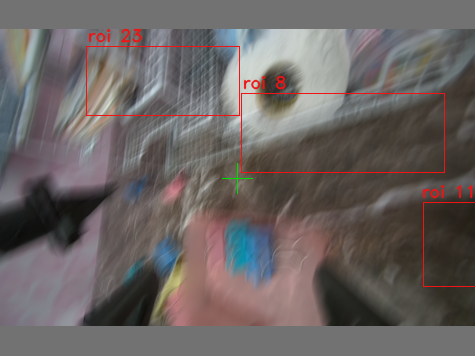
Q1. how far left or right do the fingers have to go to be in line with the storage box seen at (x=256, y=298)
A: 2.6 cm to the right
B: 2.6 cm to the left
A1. A: 2.6 cm to the right

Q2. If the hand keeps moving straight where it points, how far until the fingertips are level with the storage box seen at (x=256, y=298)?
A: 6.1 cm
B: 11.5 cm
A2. A: 6.1 cm

